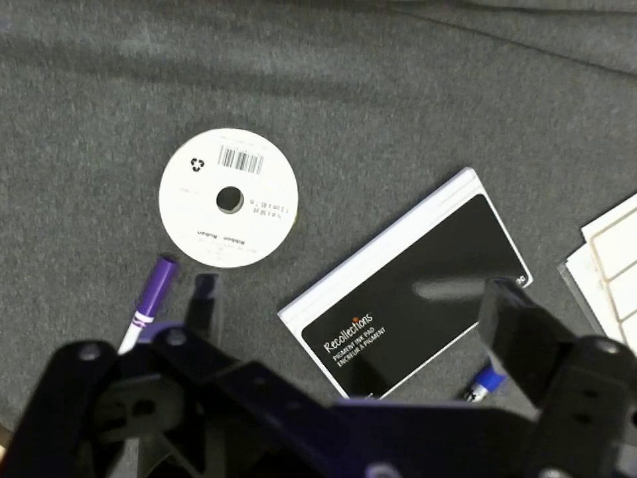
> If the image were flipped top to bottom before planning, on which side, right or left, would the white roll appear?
left
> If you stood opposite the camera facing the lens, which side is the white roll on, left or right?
right
